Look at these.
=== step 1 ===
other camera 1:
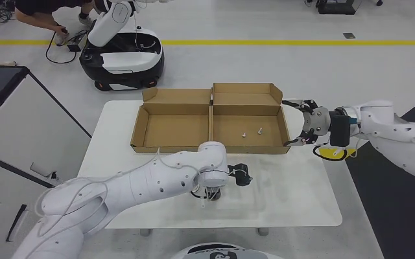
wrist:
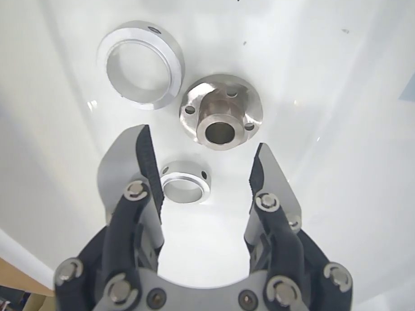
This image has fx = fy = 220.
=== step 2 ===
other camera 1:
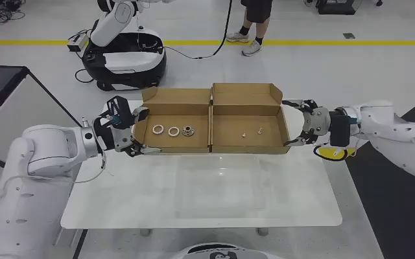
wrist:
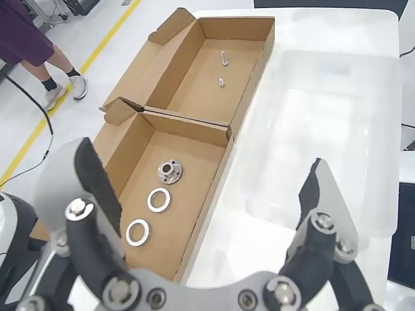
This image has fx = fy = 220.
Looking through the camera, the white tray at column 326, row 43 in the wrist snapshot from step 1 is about 116 mm away.
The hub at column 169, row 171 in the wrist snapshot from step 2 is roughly 56 mm across.
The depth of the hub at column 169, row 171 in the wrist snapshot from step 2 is 463 mm.
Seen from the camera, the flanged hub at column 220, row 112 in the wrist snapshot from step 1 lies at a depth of 126 mm.
